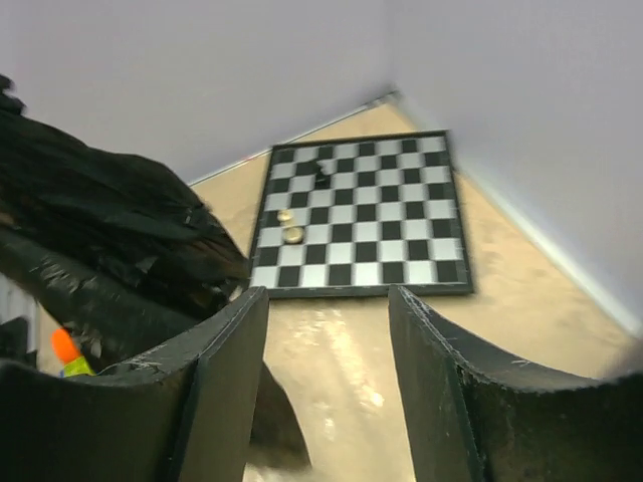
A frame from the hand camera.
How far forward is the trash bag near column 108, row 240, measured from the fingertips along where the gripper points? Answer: 1.0 inches.
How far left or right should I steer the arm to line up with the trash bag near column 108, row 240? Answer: Left 3.6 inches.
